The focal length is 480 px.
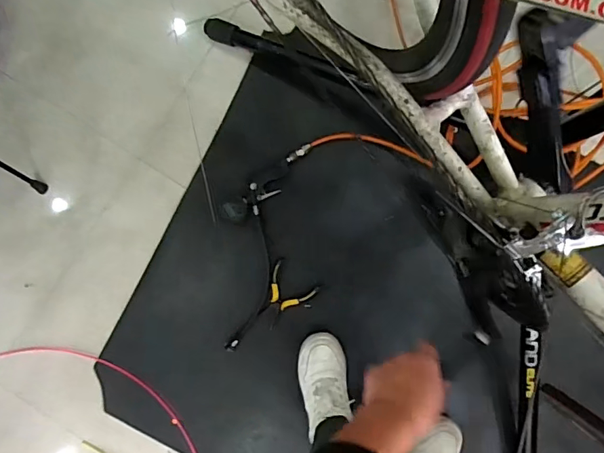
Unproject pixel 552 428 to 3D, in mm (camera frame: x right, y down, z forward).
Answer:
(598, 483, 1134)

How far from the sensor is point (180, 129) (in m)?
1.16

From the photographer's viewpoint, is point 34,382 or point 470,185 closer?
point 470,185

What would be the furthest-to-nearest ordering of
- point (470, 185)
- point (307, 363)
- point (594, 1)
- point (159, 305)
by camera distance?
point (159, 305) > point (307, 363) > point (470, 185) > point (594, 1)

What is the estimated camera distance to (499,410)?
1078 mm

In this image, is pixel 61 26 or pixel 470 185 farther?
pixel 61 26

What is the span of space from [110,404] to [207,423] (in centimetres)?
23.3

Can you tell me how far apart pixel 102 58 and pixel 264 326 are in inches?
30.58

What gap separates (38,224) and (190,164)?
0.41m

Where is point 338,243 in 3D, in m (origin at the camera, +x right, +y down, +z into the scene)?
(0.088, 0.041, 1.141)

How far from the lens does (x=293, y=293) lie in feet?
3.62

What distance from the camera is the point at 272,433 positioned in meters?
1.06

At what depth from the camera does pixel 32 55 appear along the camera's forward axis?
3.905 ft

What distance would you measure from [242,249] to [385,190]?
377mm

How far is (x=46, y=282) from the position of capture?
115.9cm

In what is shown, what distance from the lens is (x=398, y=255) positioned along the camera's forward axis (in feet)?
3.81

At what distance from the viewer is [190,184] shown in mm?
1157

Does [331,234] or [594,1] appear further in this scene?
[331,234]

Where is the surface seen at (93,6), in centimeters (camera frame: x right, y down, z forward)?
(-52.2, -55.0, 118.7)

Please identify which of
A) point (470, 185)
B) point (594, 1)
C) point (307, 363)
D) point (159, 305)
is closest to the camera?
point (594, 1)

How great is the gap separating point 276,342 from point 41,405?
0.58m

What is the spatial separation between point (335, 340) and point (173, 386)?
406 millimetres

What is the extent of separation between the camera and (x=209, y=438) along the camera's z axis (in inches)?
43.20
